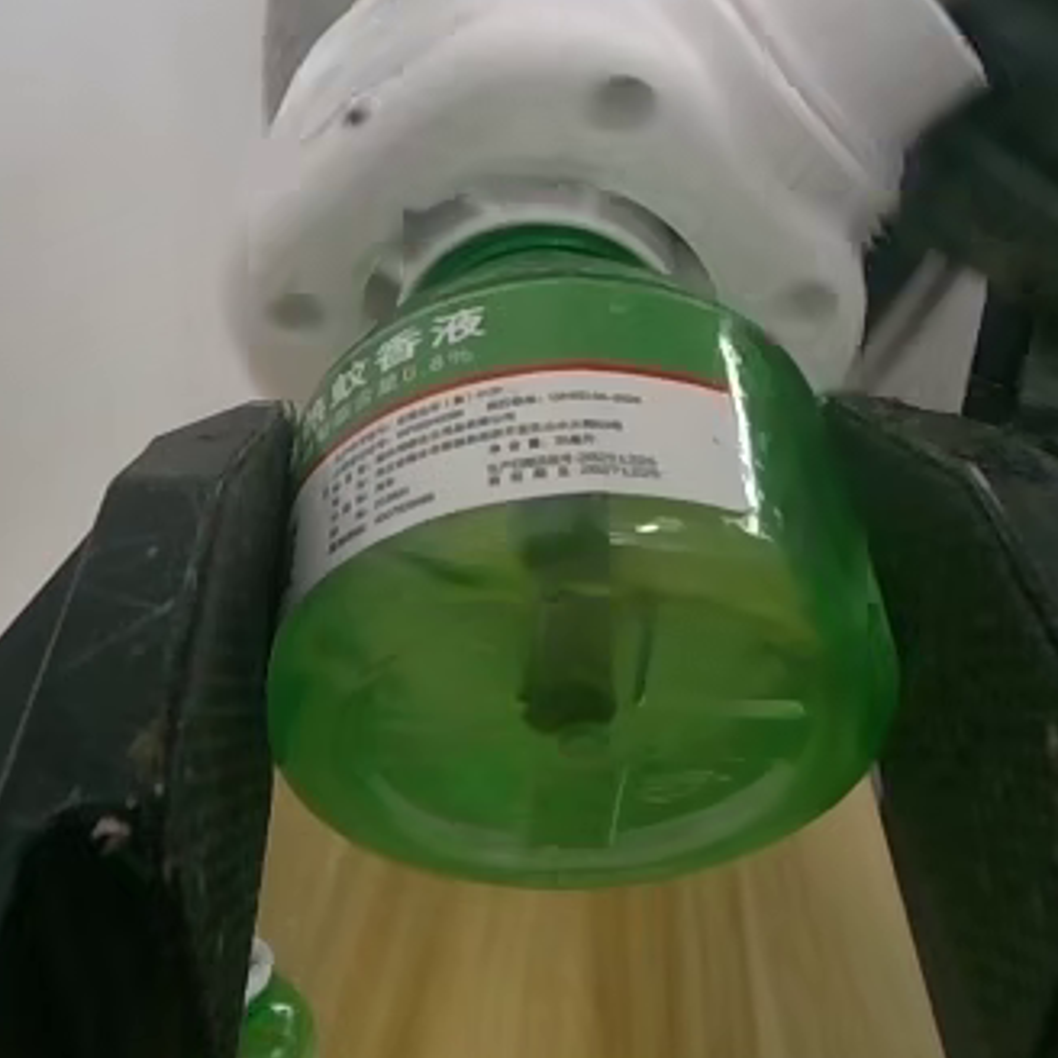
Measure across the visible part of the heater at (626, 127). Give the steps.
Physical size ≈ 6.6 cm
Endpoints: (269, 134), (933, 122)
Apparent size = sqrt((933 - 269)^2 + (134 - 122)^2) = 664 px
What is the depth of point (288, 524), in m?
0.086
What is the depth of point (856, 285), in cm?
12.1
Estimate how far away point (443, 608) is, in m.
0.076
